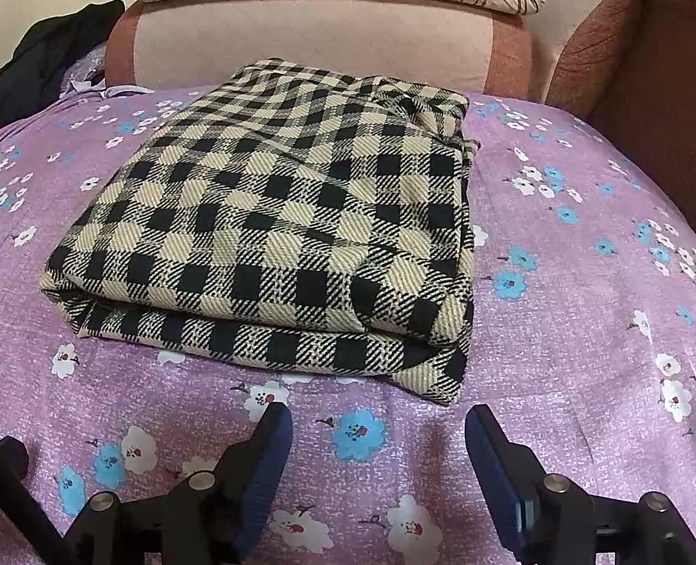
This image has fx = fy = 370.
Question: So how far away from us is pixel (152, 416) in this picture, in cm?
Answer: 11.8 centimetres

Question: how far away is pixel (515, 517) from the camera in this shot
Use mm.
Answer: 63 millimetres

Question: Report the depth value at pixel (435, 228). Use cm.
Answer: 16.4 centimetres

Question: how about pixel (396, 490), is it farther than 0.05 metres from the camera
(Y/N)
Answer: Y

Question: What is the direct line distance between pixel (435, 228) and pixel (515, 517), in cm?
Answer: 12.7 centimetres

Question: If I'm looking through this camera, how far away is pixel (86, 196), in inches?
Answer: 9.9 inches

